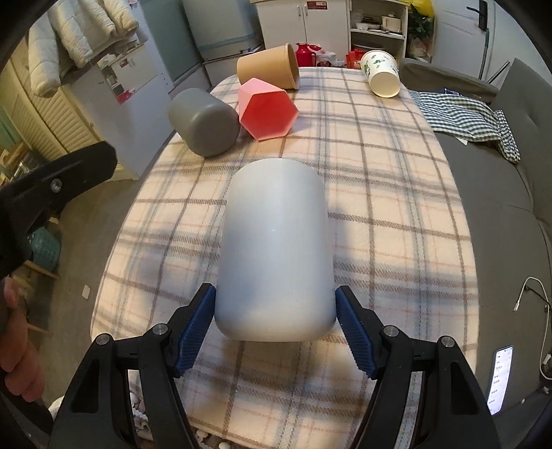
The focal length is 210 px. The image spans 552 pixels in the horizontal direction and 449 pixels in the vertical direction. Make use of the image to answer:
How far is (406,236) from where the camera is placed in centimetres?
16.0

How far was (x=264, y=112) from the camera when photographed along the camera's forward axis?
0.211 metres

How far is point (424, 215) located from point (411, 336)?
0.110m

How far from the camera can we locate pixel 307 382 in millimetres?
121

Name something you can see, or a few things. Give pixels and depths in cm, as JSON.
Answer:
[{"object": "brown kraft-paper cup", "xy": [267, 69], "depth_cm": 25.7}, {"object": "leaf-printed white paper cup", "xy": [381, 74], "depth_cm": 23.2}, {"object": "woven plaid tablecloth", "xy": [379, 193], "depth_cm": 18.5}, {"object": "faceted hexagonal pink cup", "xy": [267, 110], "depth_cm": 21.1}, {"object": "rounded grey plastic cup", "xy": [204, 121], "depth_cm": 19.6}]

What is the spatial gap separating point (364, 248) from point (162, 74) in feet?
5.428

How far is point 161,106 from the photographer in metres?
1.106

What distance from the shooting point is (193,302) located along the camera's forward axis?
3.61 inches

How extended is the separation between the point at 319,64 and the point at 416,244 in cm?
162.2

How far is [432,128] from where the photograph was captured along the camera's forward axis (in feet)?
1.631

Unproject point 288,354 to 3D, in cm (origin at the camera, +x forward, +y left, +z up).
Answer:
(13.4, -0.9, -8.7)

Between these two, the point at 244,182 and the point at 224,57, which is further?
the point at 224,57

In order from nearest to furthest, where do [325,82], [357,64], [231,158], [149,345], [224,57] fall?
[149,345] < [231,158] < [325,82] < [357,64] < [224,57]

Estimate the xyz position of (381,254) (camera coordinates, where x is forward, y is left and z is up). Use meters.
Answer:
(0.158, -0.086, -0.018)

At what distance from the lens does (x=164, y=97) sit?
3.605 feet

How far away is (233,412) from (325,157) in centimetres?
25.3

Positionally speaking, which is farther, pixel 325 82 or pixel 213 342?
pixel 325 82

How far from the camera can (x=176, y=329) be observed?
73 millimetres
